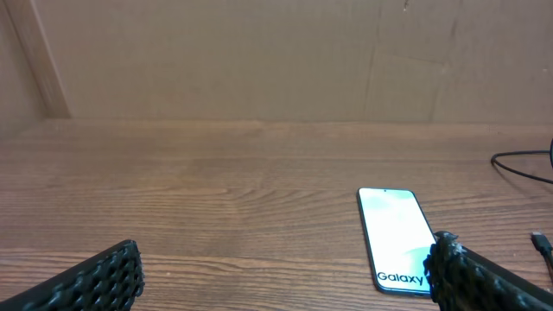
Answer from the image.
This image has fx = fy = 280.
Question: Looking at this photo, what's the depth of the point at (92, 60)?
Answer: 57.6 cm

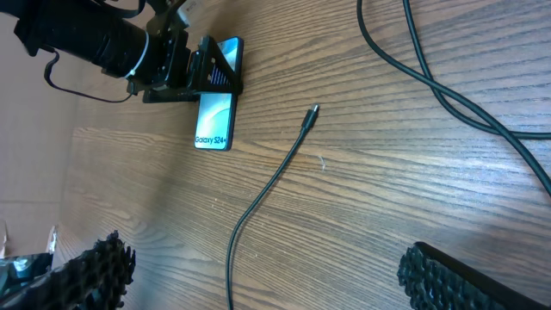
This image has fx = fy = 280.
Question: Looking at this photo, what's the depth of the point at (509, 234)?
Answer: 18.6 cm

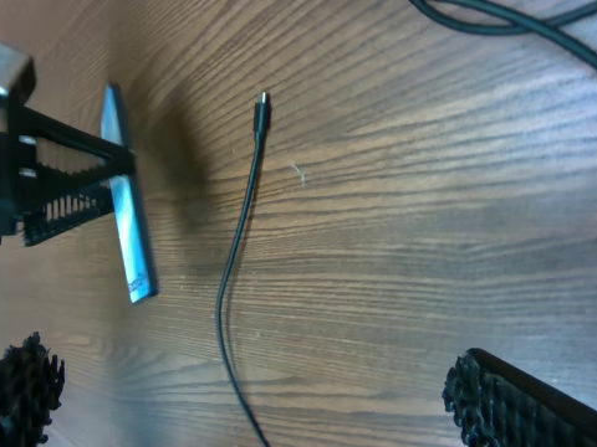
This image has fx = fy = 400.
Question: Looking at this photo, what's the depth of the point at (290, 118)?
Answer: 26.8 cm

